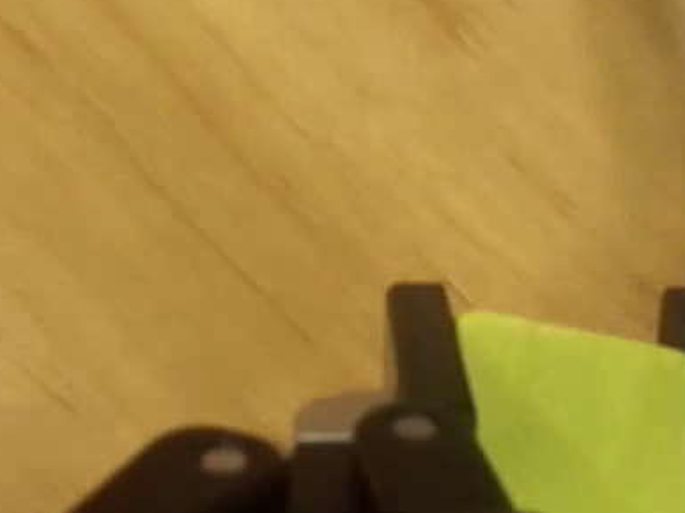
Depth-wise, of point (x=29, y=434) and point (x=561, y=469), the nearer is point (x=561, y=469).
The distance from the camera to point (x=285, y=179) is 10.8 inches.
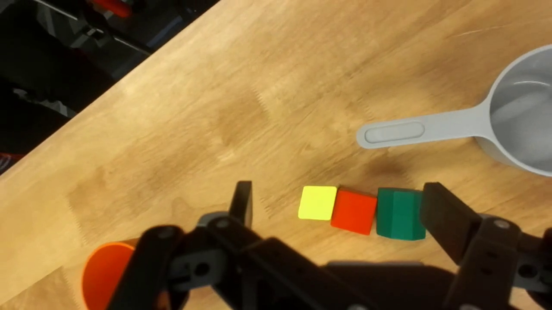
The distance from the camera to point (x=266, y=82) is 12.4 inches.
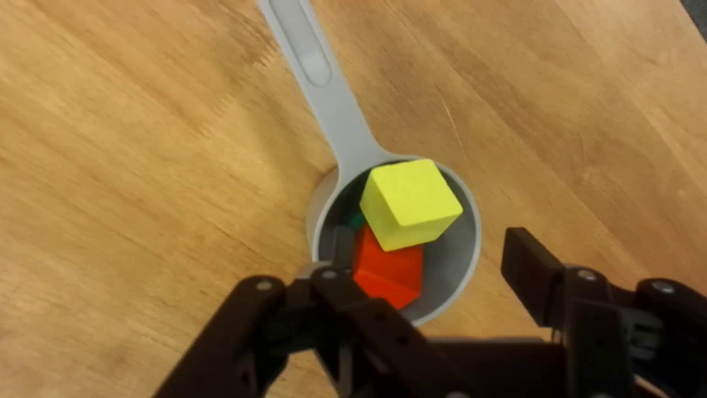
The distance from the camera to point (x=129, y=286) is 8.5 inches.
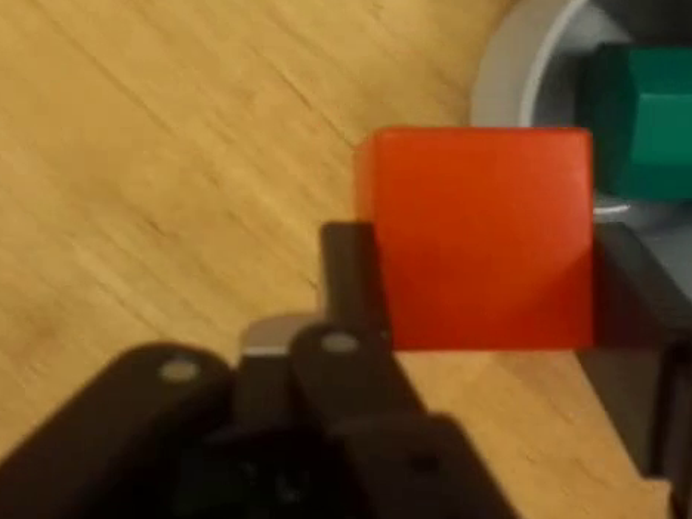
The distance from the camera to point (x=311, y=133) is 11.1 inches.
